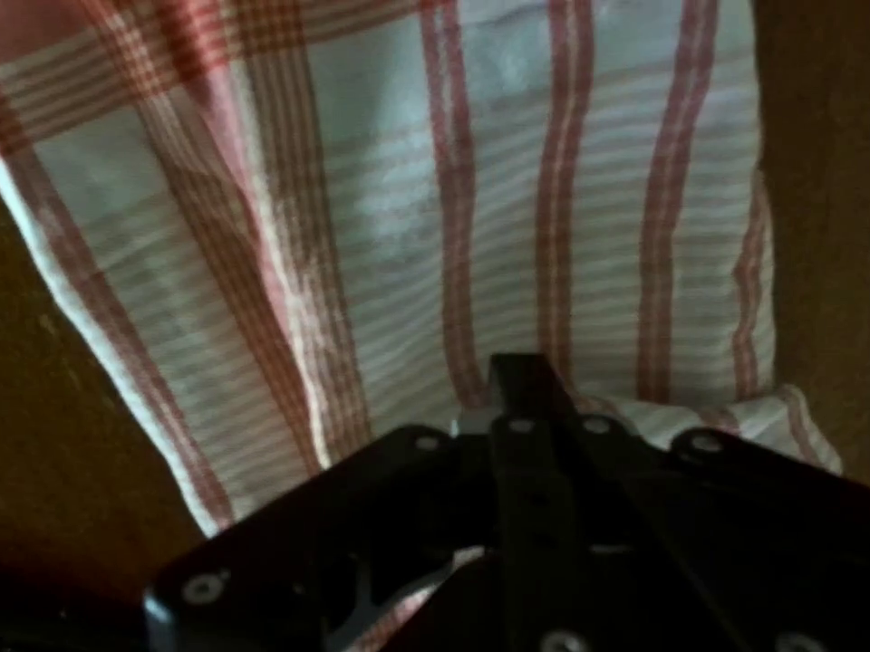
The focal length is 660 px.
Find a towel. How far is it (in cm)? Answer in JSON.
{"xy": [391, 226], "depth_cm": 17.0}
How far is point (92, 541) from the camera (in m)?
0.329
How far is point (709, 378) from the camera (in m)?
0.203
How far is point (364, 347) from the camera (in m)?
0.183
